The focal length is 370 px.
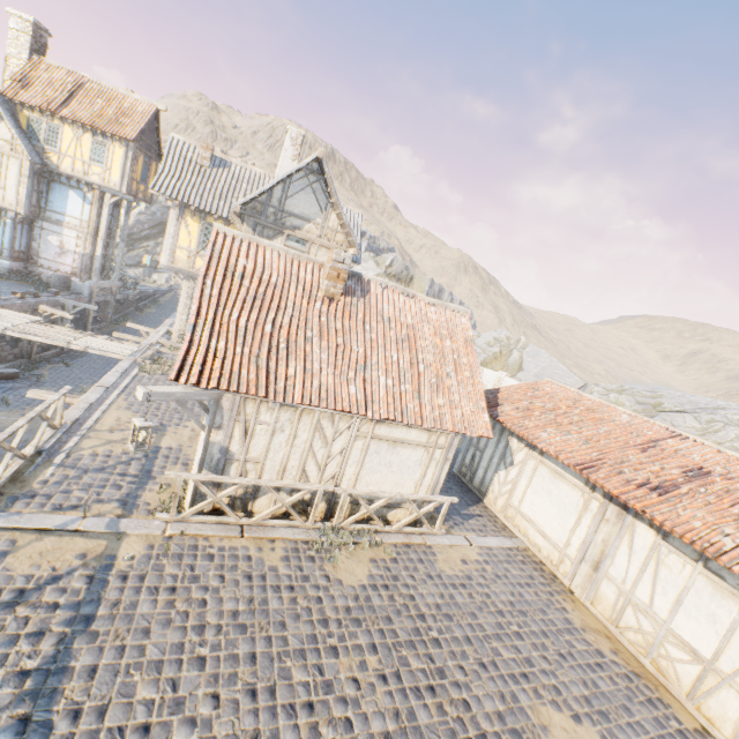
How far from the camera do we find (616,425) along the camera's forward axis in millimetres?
11211

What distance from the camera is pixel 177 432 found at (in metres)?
11.0

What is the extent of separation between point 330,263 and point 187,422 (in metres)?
6.99

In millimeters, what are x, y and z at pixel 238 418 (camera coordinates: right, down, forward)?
(-2689, 1007, 7582)

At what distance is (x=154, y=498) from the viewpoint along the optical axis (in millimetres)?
8047

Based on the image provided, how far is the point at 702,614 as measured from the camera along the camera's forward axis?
7082 millimetres

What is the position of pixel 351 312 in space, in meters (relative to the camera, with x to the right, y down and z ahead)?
(-0.47, -1.50, 9.73)

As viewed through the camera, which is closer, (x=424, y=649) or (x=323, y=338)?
(x=424, y=649)

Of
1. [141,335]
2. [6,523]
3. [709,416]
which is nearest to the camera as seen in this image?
[6,523]

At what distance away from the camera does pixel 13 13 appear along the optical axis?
69.6 ft

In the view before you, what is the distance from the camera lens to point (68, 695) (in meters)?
4.40

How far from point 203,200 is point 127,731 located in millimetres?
18393

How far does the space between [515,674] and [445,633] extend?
1316mm

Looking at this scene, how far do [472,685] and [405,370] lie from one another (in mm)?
6326

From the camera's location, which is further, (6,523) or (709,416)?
(709,416)

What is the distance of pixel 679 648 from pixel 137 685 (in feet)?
31.2

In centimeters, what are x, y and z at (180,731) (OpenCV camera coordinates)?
(-225, 431, 440)

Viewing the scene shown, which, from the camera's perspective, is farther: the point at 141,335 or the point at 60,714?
the point at 141,335

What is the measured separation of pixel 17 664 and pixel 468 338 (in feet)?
36.0

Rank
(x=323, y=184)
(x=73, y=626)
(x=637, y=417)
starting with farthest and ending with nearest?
(x=323, y=184) > (x=637, y=417) > (x=73, y=626)

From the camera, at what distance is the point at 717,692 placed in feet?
21.9

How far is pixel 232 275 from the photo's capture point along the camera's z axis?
8555mm

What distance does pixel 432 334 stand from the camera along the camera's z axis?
10703 mm
